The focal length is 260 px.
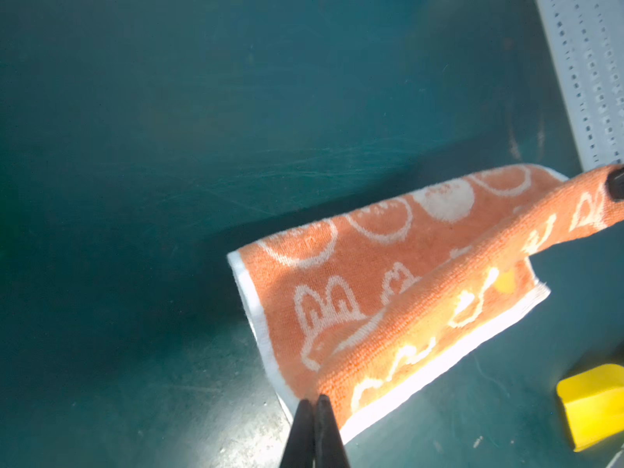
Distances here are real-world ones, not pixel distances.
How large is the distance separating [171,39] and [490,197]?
23.8 centimetres

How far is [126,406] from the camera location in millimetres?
136

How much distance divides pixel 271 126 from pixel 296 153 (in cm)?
2.3

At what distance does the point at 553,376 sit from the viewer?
0.812 feet

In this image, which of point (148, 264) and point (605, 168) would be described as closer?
point (148, 264)

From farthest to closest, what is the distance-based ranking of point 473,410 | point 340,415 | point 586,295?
point 586,295 > point 473,410 > point 340,415

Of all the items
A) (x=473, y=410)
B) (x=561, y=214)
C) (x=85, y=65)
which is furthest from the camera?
(x=473, y=410)

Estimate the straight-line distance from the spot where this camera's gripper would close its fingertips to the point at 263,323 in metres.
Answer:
0.056

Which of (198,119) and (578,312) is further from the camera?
(578,312)

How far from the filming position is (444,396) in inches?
7.98

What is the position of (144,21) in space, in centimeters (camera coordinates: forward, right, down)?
(15.9, -9.8, -11.6)

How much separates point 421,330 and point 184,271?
5.28 inches

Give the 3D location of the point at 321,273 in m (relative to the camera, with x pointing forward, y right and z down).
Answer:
(0.156, 0.006, 0.023)

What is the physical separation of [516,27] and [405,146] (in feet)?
0.654

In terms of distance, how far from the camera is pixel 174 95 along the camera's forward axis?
16.0 cm

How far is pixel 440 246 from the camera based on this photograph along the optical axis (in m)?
0.178

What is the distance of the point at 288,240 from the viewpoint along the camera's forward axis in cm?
15.8

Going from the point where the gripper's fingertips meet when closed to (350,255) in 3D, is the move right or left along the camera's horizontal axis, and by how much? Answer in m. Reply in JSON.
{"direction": "right", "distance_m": 0.024}

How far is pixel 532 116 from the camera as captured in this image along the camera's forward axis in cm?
27.1

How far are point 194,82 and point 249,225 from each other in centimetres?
8.8

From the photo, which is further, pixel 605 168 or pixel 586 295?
pixel 586 295

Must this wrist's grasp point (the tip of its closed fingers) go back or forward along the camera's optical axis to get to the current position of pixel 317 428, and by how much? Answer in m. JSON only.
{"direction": "back", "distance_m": 0.019}

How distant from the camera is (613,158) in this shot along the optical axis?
10.22 inches

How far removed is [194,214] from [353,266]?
0.100 meters

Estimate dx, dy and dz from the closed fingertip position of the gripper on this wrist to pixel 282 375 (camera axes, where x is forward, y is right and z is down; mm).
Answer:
(36, -15, 11)

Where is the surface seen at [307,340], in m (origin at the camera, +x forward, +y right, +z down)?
(0.139, -0.002, 0.054)

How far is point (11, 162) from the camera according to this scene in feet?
0.433
